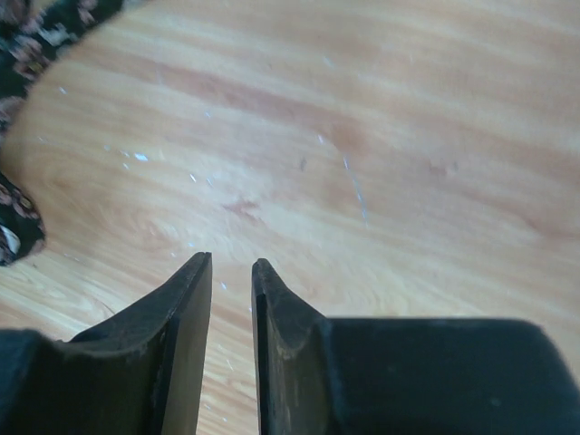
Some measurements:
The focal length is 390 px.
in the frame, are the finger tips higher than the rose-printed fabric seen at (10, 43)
no

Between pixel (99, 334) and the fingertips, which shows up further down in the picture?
pixel (99, 334)

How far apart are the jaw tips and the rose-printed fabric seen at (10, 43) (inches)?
8.1 inches

